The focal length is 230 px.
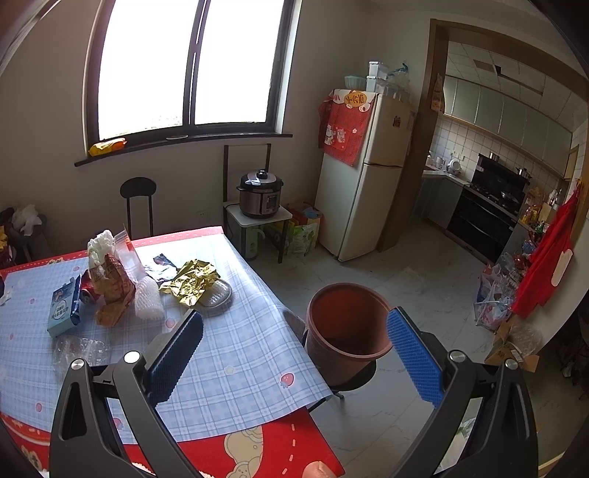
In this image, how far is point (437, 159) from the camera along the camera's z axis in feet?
8.95

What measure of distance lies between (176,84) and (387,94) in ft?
4.67

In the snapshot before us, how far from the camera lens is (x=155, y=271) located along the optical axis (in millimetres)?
522

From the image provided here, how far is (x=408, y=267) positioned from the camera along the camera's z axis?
1.96 meters

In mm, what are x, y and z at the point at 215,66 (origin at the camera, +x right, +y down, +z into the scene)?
(-535, -1235, 1133)

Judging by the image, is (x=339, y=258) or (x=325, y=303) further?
(x=339, y=258)

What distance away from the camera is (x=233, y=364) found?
0.39 meters

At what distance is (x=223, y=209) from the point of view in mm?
1683

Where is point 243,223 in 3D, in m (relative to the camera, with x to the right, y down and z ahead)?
(-0.314, -0.134, 1.404)

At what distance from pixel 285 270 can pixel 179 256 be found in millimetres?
1155

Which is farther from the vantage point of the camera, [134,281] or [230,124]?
[230,124]

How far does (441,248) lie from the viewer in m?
2.38

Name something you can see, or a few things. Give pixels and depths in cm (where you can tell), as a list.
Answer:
- rice cooker (261, 193): 134.1 cm
- dark wrapper (163, 266): 55.0 cm
- brown bin (346, 331): 70.2 cm
- clear lid (217, 294)
- fridge (363, 191): 151.7 cm

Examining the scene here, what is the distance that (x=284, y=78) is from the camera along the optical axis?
138.3cm

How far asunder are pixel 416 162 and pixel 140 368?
82.17 inches

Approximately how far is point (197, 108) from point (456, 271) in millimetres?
2856

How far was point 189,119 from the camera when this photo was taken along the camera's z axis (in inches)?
49.36

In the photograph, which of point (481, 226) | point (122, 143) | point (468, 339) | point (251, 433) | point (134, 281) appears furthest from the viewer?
point (481, 226)
